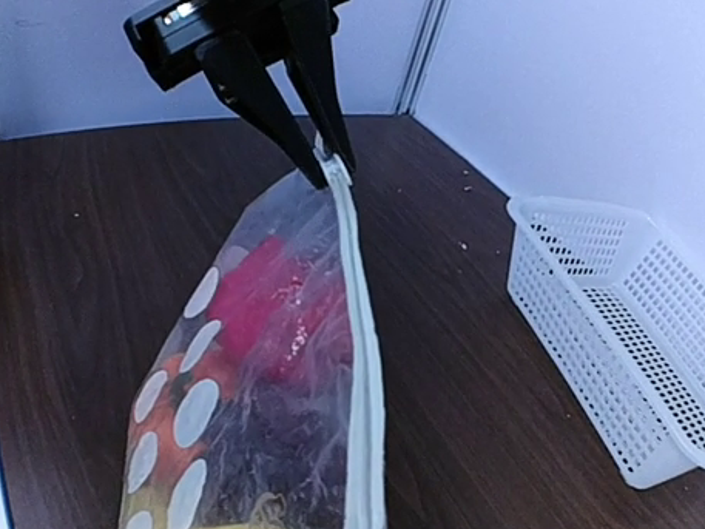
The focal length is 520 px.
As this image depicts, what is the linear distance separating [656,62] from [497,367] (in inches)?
17.83

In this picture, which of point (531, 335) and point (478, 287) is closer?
point (531, 335)

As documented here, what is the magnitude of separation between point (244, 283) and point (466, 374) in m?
0.296

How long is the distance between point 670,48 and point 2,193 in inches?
32.56

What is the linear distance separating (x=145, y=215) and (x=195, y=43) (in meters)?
0.381

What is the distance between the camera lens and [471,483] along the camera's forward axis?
1.233ft

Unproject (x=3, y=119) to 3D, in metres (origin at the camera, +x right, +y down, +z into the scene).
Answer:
(-0.498, -0.209, 0.615)

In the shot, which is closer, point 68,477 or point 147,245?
point 68,477

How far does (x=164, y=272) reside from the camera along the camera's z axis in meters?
0.475

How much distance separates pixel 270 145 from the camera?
0.717 meters

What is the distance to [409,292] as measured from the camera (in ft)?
1.769

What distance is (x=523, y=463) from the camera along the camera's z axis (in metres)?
0.399

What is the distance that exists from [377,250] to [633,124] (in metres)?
0.390

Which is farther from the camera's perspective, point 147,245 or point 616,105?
point 616,105

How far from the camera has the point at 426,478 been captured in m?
0.371

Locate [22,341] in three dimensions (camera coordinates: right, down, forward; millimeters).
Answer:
(-273, 61, 370)

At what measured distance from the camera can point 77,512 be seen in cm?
28.2

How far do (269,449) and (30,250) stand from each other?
1.379 feet

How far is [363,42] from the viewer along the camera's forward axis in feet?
2.851

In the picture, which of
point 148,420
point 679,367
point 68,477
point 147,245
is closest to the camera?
point 148,420

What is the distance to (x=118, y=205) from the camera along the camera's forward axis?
1.750ft

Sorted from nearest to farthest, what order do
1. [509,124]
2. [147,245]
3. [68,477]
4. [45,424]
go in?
1. [68,477]
2. [45,424]
3. [147,245]
4. [509,124]

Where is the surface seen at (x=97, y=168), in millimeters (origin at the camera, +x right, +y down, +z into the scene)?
(-310, -117, 580)
